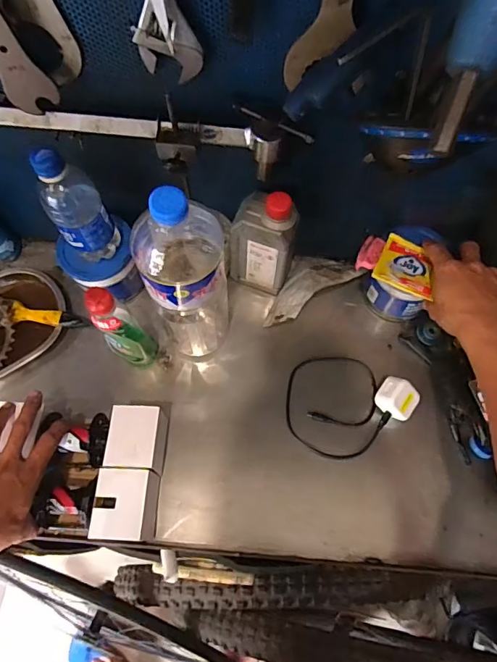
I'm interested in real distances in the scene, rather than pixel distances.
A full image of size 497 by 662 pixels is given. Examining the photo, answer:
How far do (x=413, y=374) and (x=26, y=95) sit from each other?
0.565 metres

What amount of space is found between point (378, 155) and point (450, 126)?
30.9 centimetres

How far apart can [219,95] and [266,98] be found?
4.8 centimetres

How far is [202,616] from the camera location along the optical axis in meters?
0.746

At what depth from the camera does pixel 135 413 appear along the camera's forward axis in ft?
1.714

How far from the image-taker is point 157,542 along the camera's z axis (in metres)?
0.536

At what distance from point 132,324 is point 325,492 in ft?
1.049

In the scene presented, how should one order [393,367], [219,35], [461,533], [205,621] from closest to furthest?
[219,35] < [461,533] < [393,367] < [205,621]

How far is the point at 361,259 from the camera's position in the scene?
579 mm

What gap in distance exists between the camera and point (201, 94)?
1.460 ft

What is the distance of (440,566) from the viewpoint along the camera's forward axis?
539 mm

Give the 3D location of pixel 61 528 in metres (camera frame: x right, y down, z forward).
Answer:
(-0.221, 0.233, 0.528)

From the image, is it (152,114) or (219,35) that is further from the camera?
(152,114)

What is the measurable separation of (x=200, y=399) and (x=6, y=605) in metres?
1.245

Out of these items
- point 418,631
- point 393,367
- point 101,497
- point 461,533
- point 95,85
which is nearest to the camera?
point 95,85

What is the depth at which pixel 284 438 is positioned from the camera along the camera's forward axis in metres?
0.592

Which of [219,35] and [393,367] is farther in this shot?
[393,367]

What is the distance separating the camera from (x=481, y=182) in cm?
53.5

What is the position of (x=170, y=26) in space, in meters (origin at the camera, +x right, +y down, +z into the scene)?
(-0.067, -0.260, 0.382)

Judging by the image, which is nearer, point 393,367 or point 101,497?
point 101,497

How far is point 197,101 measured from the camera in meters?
0.451

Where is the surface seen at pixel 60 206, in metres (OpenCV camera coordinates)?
(-0.209, -0.139, 0.496)

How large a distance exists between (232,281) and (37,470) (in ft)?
1.194
